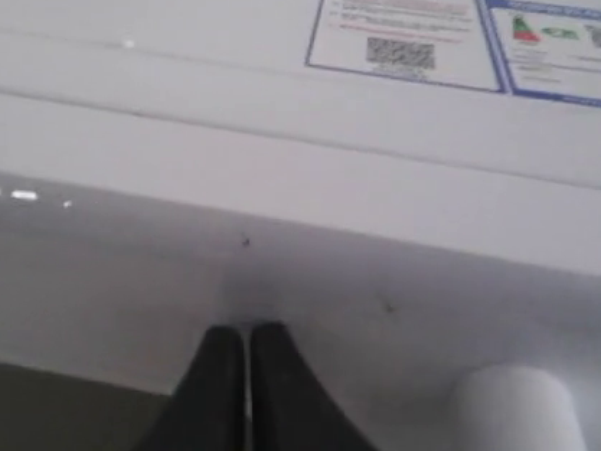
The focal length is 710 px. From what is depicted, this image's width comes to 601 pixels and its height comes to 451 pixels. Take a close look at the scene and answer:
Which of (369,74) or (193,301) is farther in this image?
(369,74)

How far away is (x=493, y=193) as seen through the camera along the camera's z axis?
0.122 m

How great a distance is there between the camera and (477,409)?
113 millimetres

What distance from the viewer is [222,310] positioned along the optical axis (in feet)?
0.392

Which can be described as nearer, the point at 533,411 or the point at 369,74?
the point at 533,411

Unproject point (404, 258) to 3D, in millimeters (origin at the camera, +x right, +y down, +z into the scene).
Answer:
(16, 5, 110)

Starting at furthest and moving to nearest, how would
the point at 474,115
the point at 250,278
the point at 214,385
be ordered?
the point at 474,115
the point at 250,278
the point at 214,385

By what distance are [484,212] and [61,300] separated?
0.243 feet

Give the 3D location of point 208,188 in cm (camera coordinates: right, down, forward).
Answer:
(-1.5, -0.6, 11.4)

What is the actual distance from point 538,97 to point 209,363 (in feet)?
0.311

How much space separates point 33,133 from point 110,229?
0.024 m

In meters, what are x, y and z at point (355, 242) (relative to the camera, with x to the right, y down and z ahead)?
(0.008, 0.003, 0.110)

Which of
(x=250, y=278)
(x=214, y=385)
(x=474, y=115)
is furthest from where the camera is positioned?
(x=474, y=115)

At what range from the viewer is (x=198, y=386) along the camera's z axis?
0.094 meters

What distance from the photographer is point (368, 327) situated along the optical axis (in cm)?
11.7

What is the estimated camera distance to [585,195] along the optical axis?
0.409 feet

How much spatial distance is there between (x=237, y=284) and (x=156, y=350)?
0.025 metres

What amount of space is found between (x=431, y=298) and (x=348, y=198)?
2.0cm

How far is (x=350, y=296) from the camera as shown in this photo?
0.374 feet

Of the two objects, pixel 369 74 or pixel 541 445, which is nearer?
pixel 541 445

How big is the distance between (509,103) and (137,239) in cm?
8.4

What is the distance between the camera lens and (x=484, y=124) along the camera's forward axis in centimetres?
14.3

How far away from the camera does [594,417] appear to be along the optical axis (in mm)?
123
